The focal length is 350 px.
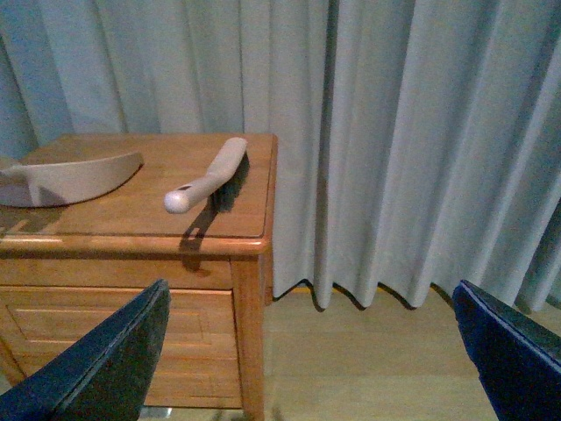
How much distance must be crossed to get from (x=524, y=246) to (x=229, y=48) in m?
0.88

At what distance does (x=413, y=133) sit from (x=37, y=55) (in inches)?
31.79

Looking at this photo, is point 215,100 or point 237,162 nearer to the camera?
point 237,162

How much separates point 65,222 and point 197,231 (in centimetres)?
19.2

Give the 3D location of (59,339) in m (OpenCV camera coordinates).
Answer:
(-0.371, 0.209, 0.577)

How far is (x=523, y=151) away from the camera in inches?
29.46

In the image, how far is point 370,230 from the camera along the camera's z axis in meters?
0.92

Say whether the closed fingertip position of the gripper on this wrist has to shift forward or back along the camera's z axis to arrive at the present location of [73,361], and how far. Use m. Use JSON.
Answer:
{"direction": "back", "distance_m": 0.033}

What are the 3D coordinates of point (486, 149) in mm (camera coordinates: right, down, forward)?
(474, -150, 796)

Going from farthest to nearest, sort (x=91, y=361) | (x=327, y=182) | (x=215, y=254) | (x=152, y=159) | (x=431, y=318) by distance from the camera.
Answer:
(x=431, y=318)
(x=327, y=182)
(x=152, y=159)
(x=215, y=254)
(x=91, y=361)

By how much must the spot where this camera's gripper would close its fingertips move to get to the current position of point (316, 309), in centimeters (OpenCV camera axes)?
(10.2, 26.6, 96.5)

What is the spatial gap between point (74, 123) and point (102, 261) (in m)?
0.46

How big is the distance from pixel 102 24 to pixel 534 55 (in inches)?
33.54

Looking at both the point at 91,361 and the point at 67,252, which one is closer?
the point at 91,361

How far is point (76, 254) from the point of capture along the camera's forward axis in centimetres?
47.6

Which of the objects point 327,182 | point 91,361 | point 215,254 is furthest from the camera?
point 327,182

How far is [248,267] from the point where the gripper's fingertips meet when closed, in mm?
381

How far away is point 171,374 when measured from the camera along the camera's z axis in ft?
2.06

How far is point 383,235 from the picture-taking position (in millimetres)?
896

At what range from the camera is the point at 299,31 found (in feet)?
2.23

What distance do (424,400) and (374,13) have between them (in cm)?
85.1

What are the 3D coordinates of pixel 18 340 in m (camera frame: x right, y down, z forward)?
(-0.439, 0.212, 0.580)

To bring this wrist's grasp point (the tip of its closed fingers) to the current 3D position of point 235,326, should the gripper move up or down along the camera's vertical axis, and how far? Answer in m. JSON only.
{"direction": "down", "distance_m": 0.156}

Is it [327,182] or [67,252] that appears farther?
[327,182]

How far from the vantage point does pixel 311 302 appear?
1089 mm

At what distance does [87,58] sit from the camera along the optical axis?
2.317ft

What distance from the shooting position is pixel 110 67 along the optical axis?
72.6 centimetres
